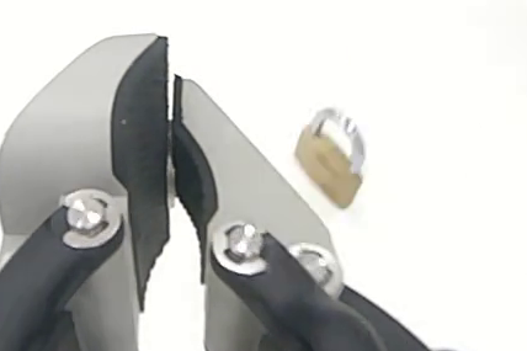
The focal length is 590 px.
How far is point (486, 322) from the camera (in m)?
0.31
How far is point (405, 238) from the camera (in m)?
0.34
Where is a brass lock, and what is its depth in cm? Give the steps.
Pixel: (331, 154)
Edges: (306, 125), (361, 180)
Size in pixels = sqrt((361 - 306)^2 + (180 - 125)^2) = 78 px
Physical size: about 4.3 cm
Distance = focal length * physical size / size in pixels = 590 * 4.3 / 78 = 32.5 cm
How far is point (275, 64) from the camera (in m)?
0.41
